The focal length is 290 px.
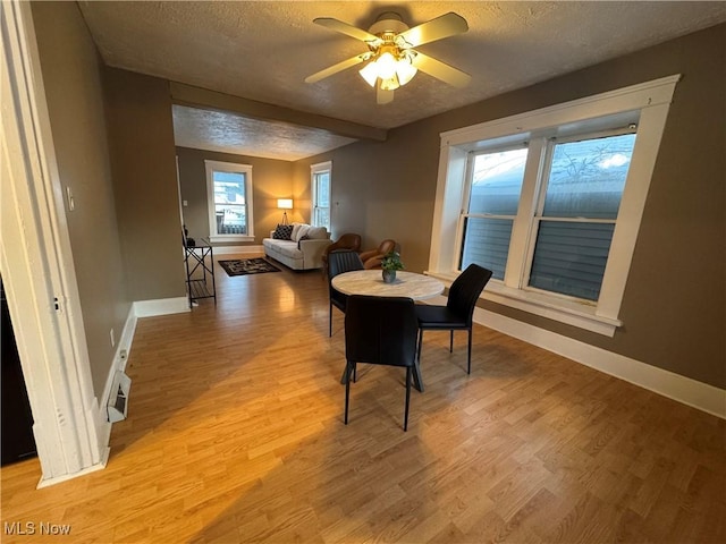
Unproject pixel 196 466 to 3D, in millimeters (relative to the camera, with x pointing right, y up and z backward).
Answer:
(-844, -988, -1486)

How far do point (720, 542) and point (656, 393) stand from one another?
1.25m

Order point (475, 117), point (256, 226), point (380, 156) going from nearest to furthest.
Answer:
point (475, 117) → point (380, 156) → point (256, 226)

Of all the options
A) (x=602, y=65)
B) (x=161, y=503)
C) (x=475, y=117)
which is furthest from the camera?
(x=475, y=117)

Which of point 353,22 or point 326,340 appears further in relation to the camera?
point 326,340

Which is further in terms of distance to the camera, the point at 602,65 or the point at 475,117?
the point at 475,117

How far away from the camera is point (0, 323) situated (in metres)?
1.26

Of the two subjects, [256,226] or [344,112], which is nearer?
[344,112]

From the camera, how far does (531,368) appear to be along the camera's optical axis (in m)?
2.55

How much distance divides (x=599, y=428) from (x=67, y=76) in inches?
149

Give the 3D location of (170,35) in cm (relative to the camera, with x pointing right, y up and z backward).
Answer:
(-143, 176, -217)

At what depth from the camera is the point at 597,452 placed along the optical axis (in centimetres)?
169

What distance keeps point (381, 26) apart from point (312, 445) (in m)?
2.54

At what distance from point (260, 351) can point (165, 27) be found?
258 centimetres

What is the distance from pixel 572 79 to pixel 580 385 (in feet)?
8.46

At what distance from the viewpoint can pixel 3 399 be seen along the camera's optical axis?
1346 millimetres

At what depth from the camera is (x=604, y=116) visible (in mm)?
2381

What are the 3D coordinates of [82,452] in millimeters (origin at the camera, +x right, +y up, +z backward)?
(-1346, -867, -1402)

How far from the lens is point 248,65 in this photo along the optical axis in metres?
2.56

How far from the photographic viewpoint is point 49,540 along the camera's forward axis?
3.74 feet

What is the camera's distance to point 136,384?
6.89ft

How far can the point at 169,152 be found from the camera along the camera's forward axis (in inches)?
125

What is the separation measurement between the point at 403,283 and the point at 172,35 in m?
2.55
